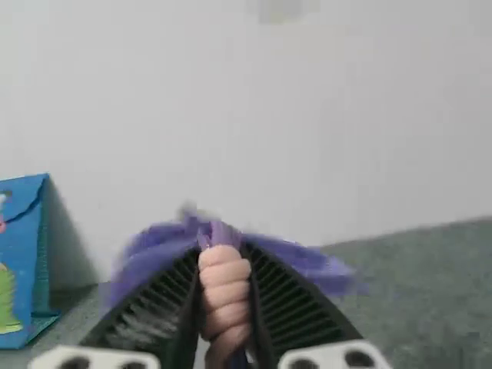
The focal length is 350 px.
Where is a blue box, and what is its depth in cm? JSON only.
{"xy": [19, 254], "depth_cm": 52.3}
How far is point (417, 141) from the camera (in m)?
0.431
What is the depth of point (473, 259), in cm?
41.6
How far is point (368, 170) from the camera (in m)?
0.456
